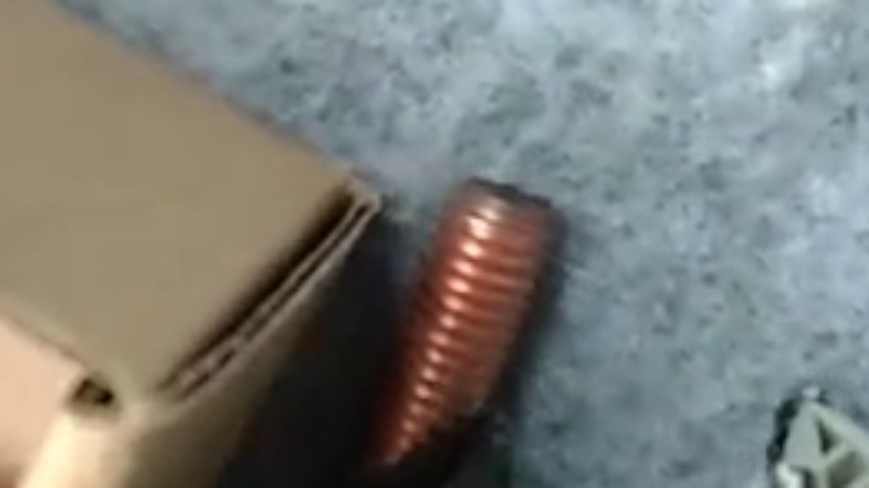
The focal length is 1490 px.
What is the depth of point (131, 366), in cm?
8.2
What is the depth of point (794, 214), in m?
0.12
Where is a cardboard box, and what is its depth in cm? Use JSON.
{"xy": [67, 263], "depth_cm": 8.7}
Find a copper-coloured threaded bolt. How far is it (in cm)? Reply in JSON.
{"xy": [489, 257], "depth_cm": 11.8}
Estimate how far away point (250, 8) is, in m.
0.12
